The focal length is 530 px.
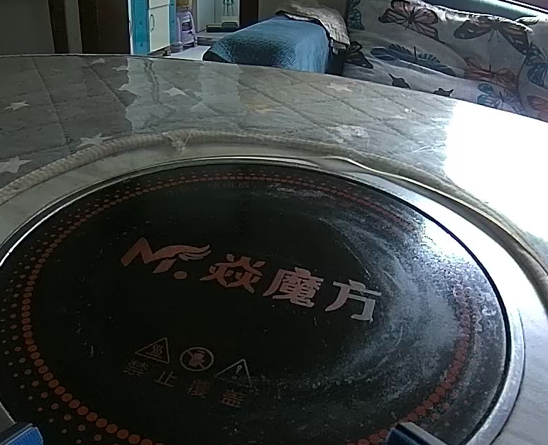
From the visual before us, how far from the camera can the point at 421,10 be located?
1604mm

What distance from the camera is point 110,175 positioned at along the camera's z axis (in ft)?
0.997

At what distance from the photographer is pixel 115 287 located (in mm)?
215

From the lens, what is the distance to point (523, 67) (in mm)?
1516

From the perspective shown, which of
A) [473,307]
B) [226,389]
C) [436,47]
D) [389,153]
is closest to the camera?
[226,389]

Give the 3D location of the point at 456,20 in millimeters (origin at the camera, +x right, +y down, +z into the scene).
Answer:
(595, -668, 1561)

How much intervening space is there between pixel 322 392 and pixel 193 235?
111 mm

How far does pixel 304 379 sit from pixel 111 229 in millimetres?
130

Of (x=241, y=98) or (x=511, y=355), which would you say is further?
(x=241, y=98)

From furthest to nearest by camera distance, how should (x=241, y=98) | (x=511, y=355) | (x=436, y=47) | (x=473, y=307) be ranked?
(x=436, y=47)
(x=241, y=98)
(x=473, y=307)
(x=511, y=355)

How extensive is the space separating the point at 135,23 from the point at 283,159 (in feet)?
9.820

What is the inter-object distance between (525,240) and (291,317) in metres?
0.146

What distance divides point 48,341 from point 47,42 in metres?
2.522

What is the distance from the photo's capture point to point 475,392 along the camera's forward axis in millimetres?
175

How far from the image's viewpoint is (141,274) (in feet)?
0.731

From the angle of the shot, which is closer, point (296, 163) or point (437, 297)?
point (437, 297)

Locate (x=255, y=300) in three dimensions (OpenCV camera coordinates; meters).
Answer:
(-0.008, 0.032, 0.213)

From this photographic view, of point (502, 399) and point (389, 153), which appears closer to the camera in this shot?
point (502, 399)

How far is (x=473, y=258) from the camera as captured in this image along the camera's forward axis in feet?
0.833

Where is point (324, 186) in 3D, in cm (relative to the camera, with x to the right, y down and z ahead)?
(2.9, -2.1, 30.5)

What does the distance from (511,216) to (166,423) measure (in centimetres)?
22.8

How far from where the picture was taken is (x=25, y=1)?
2.214 m

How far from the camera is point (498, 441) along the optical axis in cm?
15.5
